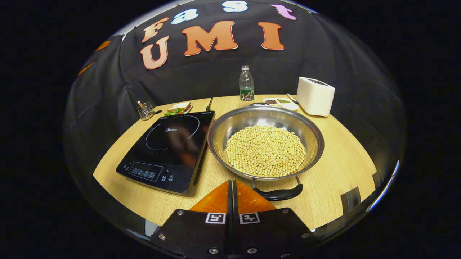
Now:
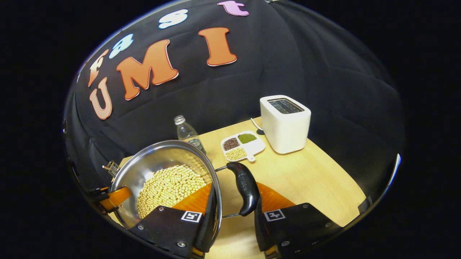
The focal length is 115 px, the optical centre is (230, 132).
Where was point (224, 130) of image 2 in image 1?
[264, 95]
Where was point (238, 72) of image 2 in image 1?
[284, 58]
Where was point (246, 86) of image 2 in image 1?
[288, 69]
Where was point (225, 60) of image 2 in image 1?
[276, 47]
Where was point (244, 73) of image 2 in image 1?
[288, 59]
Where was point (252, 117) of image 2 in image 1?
[287, 93]
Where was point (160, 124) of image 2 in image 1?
[208, 81]
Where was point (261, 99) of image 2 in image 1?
[300, 77]
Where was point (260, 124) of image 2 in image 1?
[294, 97]
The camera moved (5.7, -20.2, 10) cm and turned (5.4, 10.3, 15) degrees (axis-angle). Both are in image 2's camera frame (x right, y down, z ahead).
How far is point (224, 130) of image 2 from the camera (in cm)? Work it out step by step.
Match in image 1: (264, 95)
Lens distortion: too large to triangulate
Depth: about 59.8 cm
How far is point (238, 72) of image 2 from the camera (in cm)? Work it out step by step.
Match in image 1: (284, 58)
Lens distortion: too large to triangulate
Depth: about 54.9 cm
